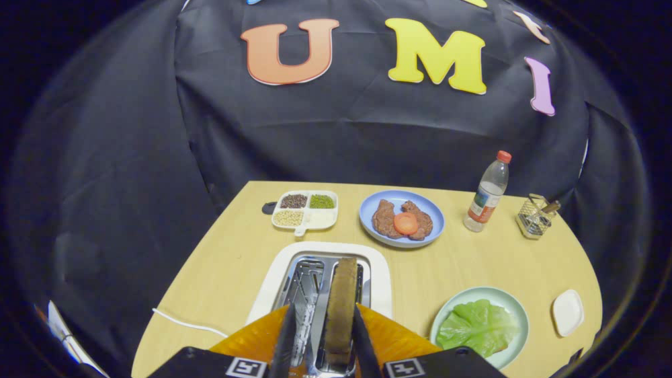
pale green dish position in the image ... <482, 323>
pixel of the bottle ... <486, 200>
